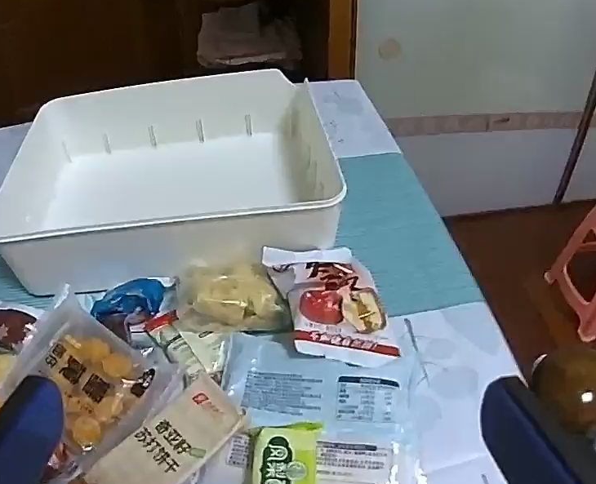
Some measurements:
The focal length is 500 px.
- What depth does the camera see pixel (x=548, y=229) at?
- approx. 56.8 inches
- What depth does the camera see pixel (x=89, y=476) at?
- approx. 11.3 inches
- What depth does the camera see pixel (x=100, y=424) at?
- approx. 12.0 inches
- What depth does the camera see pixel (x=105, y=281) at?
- approx. 16.5 inches
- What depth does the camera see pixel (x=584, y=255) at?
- approx. 52.3 inches
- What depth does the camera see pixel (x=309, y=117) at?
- approx. 20.3 inches
